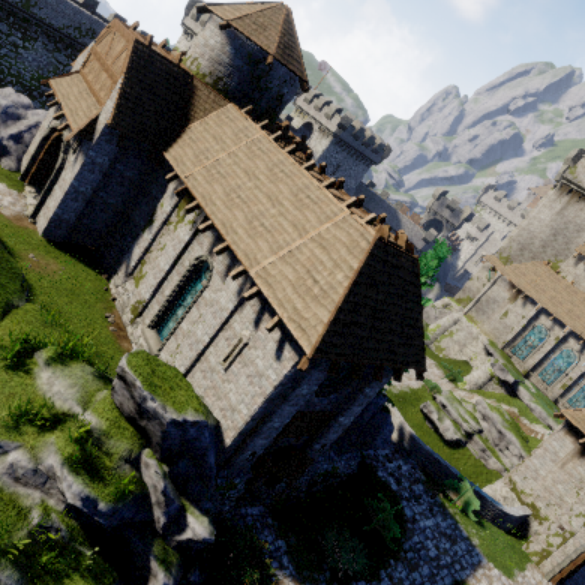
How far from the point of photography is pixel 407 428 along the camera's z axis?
88.6 feet

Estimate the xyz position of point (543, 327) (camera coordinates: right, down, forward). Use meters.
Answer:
(23.26, 2.94, 46.12)

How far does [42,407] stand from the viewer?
511 inches

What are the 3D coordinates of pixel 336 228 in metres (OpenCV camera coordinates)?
(1.41, -2.13, 15.38)

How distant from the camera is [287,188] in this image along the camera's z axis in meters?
16.9

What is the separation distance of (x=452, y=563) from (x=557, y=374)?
2903 centimetres

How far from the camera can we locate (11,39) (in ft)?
123

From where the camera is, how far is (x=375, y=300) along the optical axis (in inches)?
604

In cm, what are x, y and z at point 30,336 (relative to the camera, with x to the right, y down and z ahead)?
(-812, 129, 1487)

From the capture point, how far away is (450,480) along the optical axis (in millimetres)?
25671

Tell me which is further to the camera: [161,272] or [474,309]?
[474,309]

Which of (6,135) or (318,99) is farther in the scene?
(318,99)

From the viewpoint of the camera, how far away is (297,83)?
22395 mm

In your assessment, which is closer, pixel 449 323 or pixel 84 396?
pixel 84 396

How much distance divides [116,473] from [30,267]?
952 centimetres

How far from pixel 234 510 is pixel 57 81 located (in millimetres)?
19796

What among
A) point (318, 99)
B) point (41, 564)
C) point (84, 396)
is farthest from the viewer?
point (318, 99)

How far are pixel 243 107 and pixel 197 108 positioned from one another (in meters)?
2.22

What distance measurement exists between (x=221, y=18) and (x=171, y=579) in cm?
2056

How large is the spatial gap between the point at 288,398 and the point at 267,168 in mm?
8360

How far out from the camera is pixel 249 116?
21.5 metres

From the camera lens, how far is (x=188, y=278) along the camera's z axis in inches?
713

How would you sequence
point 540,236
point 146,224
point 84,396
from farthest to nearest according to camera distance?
1. point 540,236
2. point 146,224
3. point 84,396
